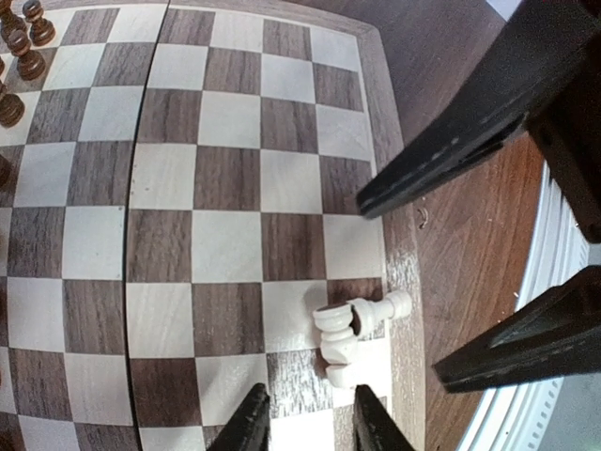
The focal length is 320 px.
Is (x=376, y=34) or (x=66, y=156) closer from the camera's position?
(x=66, y=156)

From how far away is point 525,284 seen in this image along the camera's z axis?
0.760 ft

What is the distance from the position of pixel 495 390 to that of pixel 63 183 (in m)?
0.307

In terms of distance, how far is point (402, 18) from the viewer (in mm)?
246

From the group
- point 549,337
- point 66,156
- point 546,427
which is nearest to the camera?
point 549,337

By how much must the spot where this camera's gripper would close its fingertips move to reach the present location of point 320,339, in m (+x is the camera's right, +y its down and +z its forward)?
(0.004, -0.006, 0.044)

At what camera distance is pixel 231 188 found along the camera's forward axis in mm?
135

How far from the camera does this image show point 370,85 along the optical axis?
0.579 ft

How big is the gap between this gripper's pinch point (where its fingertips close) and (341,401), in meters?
0.050

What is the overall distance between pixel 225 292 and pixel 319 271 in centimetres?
4.3

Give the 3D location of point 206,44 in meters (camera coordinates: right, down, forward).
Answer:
(-0.056, -0.102, 0.144)

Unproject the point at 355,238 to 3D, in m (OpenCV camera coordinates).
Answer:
(0.022, 0.002, 0.153)

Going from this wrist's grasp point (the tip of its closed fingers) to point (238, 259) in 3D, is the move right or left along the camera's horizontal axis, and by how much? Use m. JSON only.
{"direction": "left", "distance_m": 0.031}

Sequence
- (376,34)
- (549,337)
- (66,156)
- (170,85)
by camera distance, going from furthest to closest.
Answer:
(376,34)
(170,85)
(66,156)
(549,337)

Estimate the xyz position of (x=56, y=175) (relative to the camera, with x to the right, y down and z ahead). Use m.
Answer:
(-0.112, -0.026, 0.108)

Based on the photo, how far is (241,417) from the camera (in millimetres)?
71

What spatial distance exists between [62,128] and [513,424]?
372mm

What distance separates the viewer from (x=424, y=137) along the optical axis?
68 millimetres

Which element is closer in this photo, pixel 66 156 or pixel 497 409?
pixel 66 156

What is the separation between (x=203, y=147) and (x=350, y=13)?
190 millimetres

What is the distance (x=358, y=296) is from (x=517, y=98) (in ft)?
0.371

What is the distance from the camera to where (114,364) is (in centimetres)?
10.4

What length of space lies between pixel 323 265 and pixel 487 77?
0.106 meters

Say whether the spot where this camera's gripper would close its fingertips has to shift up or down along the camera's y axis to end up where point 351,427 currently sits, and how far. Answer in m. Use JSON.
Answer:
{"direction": "down", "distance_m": 0.040}

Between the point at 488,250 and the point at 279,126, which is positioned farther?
the point at 488,250

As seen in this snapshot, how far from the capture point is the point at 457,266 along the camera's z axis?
0.671 feet

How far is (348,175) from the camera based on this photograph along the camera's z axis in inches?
6.22
